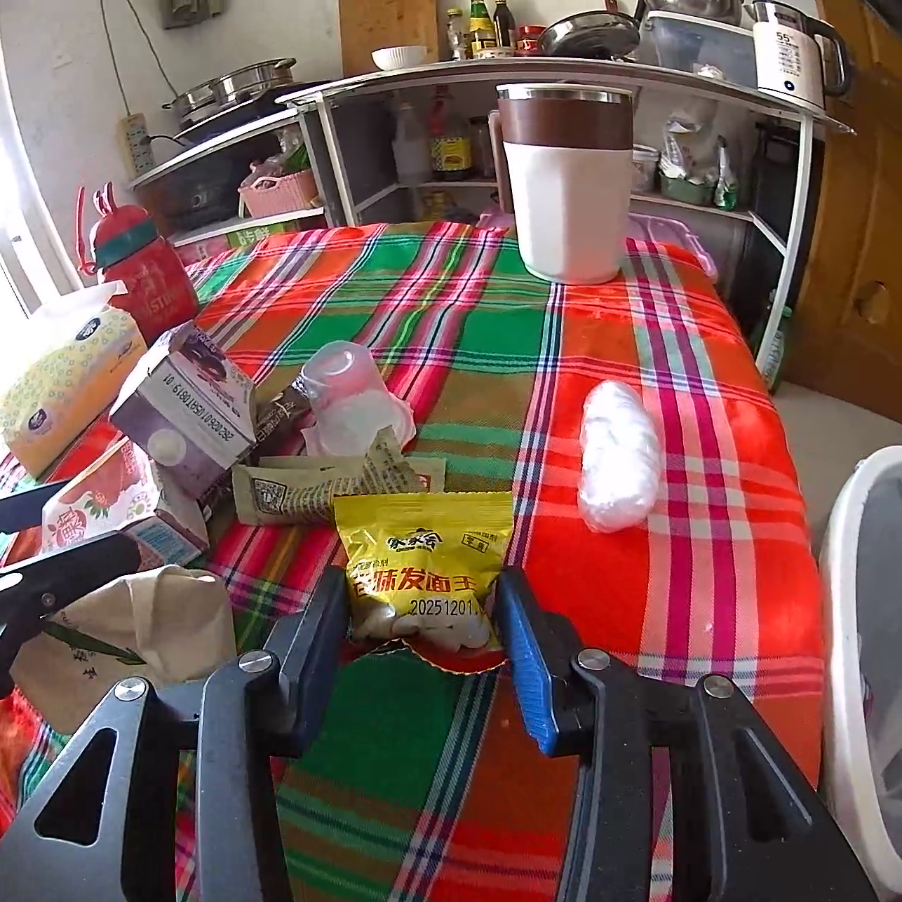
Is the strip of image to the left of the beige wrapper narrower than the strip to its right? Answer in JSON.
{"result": "yes"}
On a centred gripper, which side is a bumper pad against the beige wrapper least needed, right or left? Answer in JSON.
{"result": "right"}
